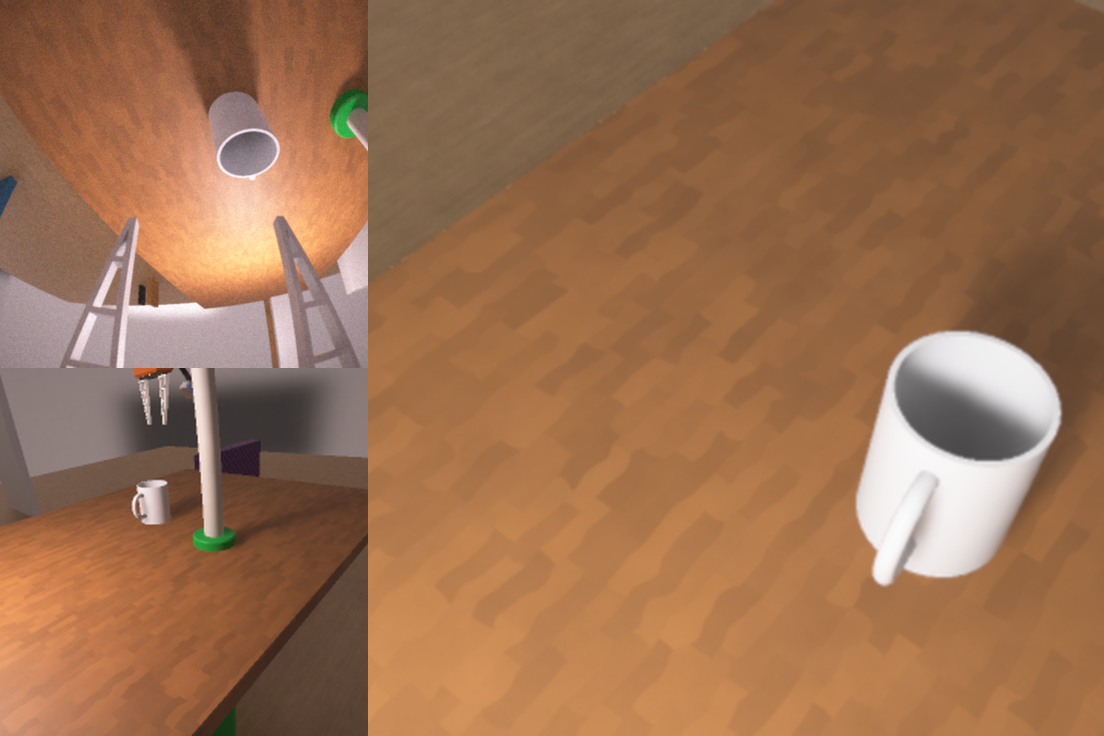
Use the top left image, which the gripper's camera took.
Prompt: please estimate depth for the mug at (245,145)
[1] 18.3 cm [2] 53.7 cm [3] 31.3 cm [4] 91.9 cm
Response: [3]

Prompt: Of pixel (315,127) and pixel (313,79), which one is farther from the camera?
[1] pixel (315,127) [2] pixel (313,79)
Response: [1]

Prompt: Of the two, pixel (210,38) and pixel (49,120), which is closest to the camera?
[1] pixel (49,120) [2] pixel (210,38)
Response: [2]

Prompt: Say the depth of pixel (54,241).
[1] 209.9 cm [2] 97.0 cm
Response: [1]

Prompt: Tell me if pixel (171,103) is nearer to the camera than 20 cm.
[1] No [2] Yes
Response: [1]

